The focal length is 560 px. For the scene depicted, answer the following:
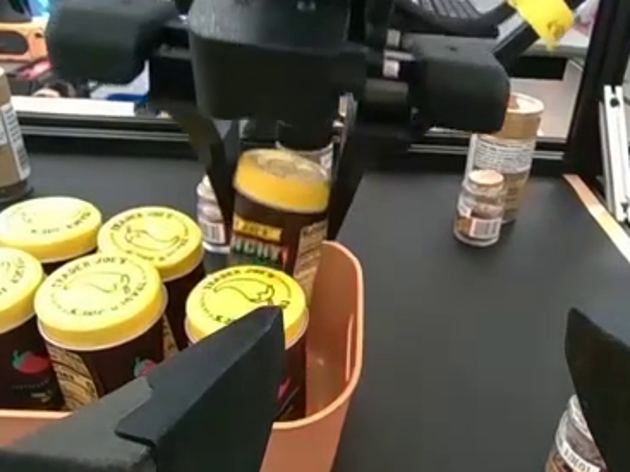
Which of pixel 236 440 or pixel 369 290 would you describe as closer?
pixel 236 440

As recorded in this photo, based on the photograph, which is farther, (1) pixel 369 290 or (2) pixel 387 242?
(2) pixel 387 242

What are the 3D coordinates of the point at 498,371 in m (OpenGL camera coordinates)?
(0.119, -0.088, -0.349)

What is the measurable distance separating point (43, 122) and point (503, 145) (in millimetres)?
529

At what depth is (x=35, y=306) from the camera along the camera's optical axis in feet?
0.750

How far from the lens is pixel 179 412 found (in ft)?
0.220

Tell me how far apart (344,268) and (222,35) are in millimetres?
171

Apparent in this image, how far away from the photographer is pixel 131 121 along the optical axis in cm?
69.0

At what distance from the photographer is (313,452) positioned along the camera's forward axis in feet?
0.773

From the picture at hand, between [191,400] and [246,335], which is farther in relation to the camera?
[246,335]

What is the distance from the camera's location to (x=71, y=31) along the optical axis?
22.3cm

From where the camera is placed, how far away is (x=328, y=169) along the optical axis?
27.3 cm

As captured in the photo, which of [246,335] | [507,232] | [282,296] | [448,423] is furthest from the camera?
[507,232]

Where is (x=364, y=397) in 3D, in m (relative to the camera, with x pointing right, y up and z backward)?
(0.030, -0.097, -0.332)

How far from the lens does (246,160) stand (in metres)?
0.259

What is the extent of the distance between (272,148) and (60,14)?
99 mm

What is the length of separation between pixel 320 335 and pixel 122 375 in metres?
0.136

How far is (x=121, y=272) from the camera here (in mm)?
245

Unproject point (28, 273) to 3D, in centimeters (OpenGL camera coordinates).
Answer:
(-11.9, -1.6, -24.4)

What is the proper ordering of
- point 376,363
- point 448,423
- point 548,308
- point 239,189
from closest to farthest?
1. point 239,189
2. point 448,423
3. point 376,363
4. point 548,308

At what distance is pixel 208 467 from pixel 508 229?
479mm

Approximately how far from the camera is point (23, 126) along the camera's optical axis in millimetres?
672
